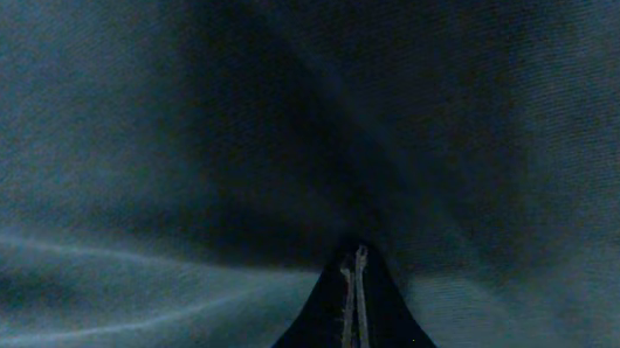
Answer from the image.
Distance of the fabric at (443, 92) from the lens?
about 8.2 cm
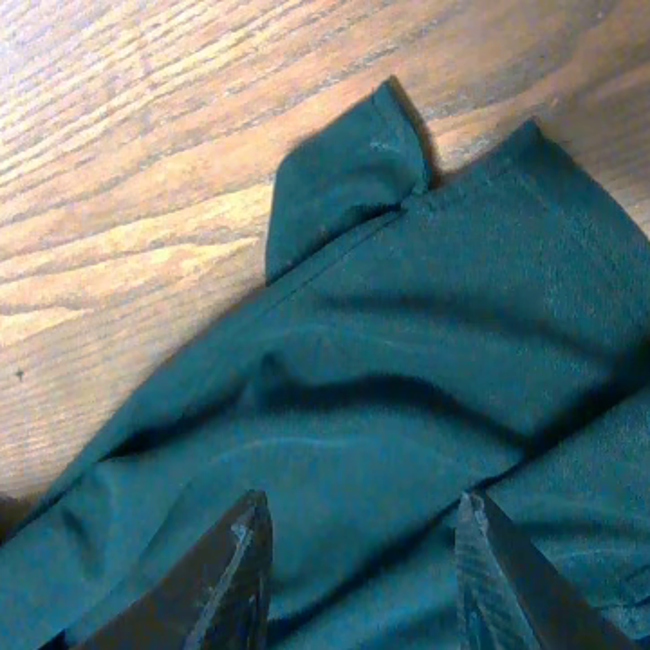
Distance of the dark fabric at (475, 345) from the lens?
about 21.8 cm
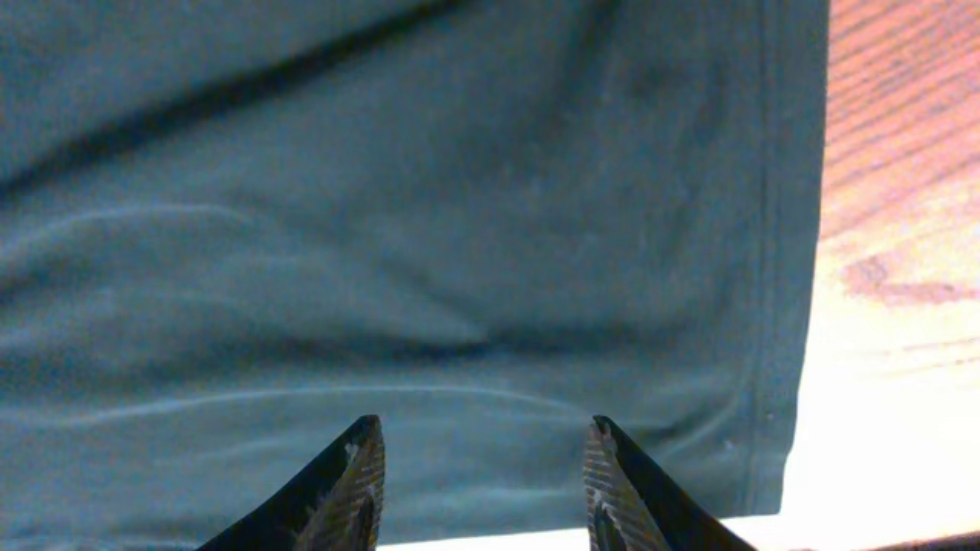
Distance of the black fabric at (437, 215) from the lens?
about 19.0 cm
